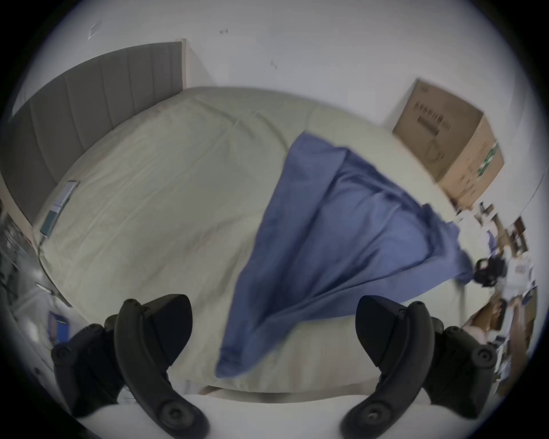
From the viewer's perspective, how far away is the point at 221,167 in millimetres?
277

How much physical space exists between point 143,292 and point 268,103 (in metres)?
0.730

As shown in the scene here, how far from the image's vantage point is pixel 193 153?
0.960ft

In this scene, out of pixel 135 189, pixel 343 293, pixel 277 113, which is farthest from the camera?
pixel 277 113

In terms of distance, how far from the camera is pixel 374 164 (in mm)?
415

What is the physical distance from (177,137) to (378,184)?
499 millimetres

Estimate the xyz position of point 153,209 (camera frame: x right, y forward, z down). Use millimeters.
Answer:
(-183, 202, -16)

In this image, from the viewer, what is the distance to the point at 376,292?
173mm

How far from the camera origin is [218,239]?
0.196m

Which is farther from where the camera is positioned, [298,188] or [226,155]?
[226,155]

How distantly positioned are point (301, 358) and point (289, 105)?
0.796 m

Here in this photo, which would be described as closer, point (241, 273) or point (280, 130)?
point (241, 273)

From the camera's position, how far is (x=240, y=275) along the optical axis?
0.570 feet

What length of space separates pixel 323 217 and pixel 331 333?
0.157m

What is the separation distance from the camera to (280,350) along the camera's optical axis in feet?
0.438

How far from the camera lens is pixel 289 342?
0.140m

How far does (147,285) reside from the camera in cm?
14.1

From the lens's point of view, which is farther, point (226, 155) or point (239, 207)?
point (226, 155)

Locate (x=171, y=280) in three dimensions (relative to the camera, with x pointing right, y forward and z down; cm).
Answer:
(-11.8, 15.3, 6.9)

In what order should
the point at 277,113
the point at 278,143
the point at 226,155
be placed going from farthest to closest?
the point at 277,113 → the point at 278,143 → the point at 226,155

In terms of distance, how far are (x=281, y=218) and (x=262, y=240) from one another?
1.71 inches

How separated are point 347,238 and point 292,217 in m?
0.087

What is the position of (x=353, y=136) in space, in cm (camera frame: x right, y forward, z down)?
(30.0, 52.1, -32.0)
